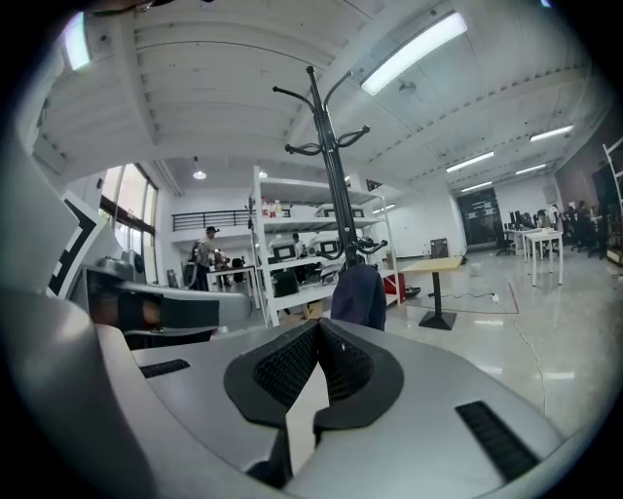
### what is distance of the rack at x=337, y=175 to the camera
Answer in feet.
1.3

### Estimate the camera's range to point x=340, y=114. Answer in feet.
5.3

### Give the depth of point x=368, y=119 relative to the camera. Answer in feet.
5.6

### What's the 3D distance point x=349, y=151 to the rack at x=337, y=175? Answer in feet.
9.0

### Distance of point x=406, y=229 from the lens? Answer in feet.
15.6

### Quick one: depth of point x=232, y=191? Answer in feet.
17.0

